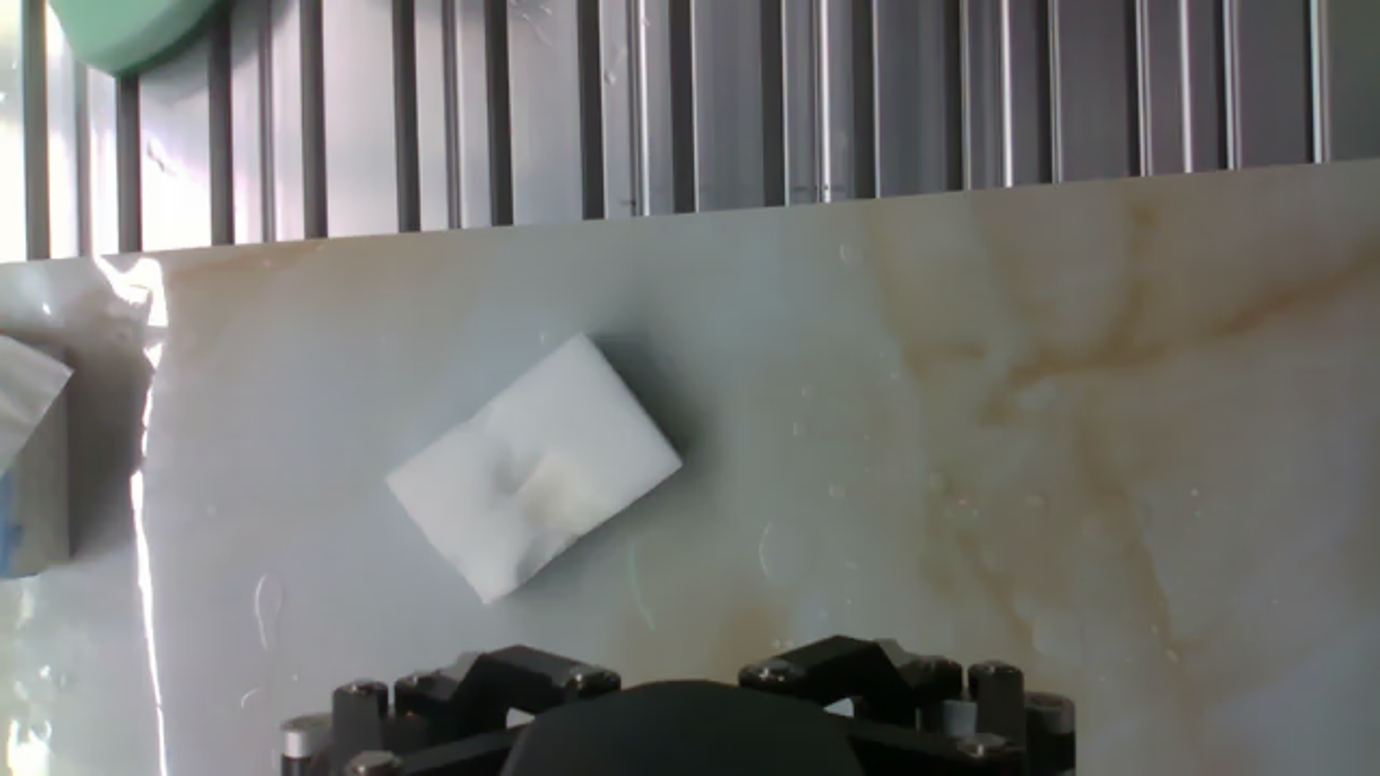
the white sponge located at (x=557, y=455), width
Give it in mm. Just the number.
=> 65
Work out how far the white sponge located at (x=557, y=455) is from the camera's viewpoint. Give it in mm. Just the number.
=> 397
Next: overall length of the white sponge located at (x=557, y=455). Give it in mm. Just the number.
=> 100
